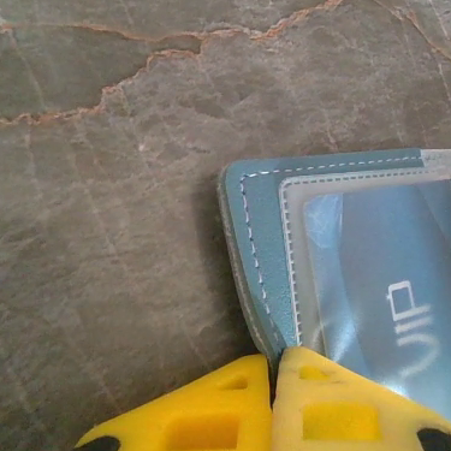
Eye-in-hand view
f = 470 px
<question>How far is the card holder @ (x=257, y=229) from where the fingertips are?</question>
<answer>30 millimetres, roughly.</answer>
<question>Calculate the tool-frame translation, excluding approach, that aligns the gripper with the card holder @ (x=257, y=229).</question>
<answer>Move the gripper 5 millimetres to the left and 26 millimetres up.</answer>
